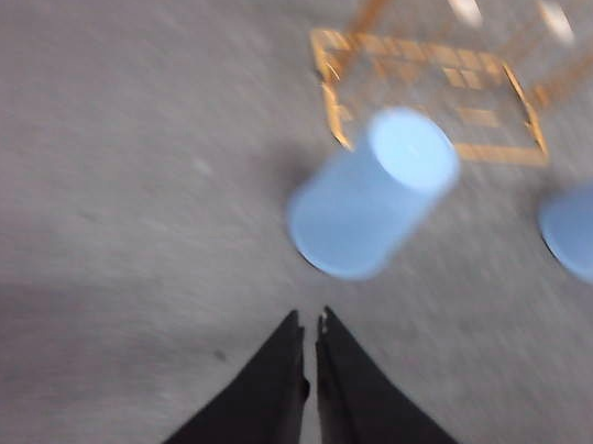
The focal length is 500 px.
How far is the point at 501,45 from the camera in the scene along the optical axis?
1.859ft

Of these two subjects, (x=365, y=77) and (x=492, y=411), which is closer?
(x=492, y=411)

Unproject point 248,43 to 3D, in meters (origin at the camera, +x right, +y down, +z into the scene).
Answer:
(-0.043, -0.160, 0.443)

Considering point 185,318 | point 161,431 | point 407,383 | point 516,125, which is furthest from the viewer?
point 516,125

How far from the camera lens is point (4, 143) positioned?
333 millimetres

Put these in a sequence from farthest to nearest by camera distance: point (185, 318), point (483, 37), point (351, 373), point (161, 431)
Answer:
point (483, 37) > point (185, 318) > point (161, 431) > point (351, 373)

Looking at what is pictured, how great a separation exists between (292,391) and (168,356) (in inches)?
9.09

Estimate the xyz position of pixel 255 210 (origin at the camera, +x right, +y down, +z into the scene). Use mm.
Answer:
(-30, -9, 369)

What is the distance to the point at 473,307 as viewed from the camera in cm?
38.8

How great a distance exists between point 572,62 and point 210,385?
1.863ft

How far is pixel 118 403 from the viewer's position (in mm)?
284

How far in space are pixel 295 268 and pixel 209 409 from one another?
0.275m

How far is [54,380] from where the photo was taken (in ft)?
0.916

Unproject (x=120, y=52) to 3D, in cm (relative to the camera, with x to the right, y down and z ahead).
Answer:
(-13.8, -13.4, 39.5)

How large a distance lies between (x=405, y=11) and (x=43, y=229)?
425mm

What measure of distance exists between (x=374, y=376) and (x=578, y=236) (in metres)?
0.396

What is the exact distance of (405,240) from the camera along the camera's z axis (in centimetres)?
39.8

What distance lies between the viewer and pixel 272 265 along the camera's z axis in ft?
1.156

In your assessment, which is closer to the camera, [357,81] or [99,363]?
[99,363]

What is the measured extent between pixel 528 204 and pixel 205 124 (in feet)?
0.986

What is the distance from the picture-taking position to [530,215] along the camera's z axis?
454mm

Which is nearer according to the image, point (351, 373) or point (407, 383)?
point (351, 373)

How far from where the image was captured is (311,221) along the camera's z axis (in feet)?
1.133
